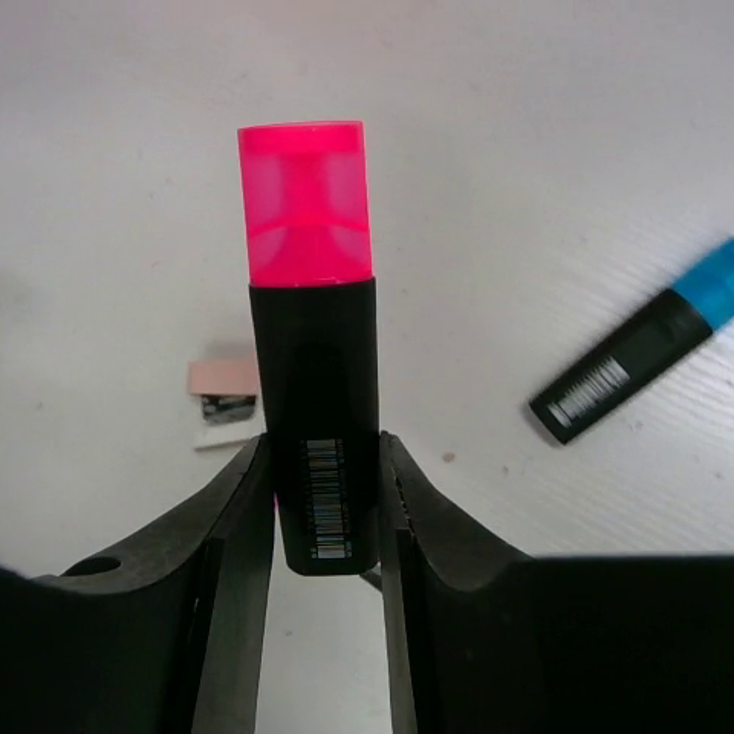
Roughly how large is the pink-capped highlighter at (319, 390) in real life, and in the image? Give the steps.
Actual size ≈ 10.4 cm
Endpoints: (299, 124), (334, 574)
Size in the image = √((334 − 299)² + (574 − 124)²) = 451 px
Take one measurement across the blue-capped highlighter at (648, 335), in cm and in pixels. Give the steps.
Actual size ≈ 2.4 cm
Endpoints: (633, 316), (673, 365)
Size in the image = √((673 − 633)² + (365 − 316)²) = 63 px
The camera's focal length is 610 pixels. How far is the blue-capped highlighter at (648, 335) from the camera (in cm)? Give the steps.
Depth = focal length × actual size / size in the image = 610 × 2.4 / 63 = 23.2 cm
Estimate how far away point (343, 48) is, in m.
0.304
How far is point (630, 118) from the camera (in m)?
0.264
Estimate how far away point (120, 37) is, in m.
0.340
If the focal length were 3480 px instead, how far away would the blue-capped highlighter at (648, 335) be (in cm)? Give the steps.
Depth = focal length × actual size / size in the image = 3480 × 2.4 / 63 = 132.6 cm
